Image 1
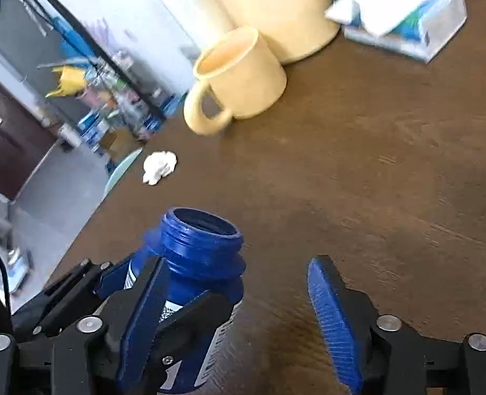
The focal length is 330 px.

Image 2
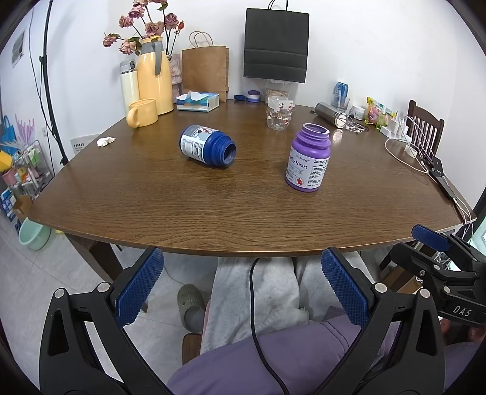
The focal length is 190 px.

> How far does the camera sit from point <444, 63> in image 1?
About 26.4cm.
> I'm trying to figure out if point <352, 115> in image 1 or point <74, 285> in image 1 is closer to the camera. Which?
Point <74, 285> in image 1.
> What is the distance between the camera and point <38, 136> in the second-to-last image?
About 361.2cm.
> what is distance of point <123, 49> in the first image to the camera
About 164.2cm.
